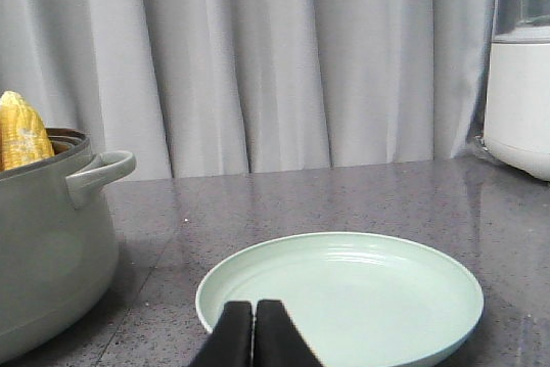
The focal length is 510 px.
How should I move, left or right, to get my gripper in line with the corn seen at [24, 140]?
To grasp the corn seen at [24, 140], the jaws have to slide left.
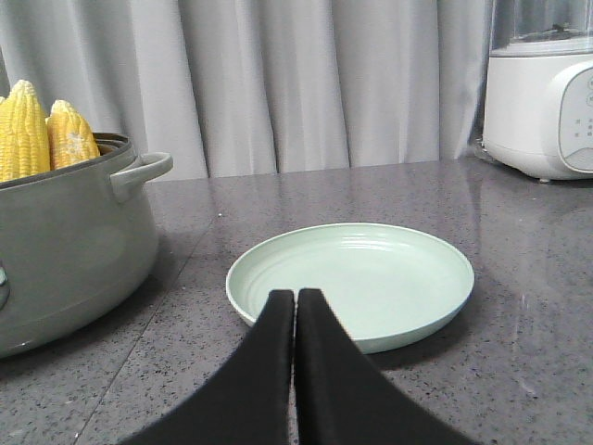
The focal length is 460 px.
How should I move, left or right, to get my gripper in line with the light green plate?
To grasp the light green plate, the jaws have to slide right.
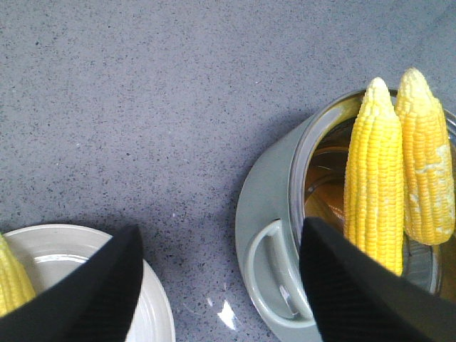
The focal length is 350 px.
How should I move, left or right, to get my gripper in line with the shallow round white plate?
To grasp the shallow round white plate, the jaws have to slide left.
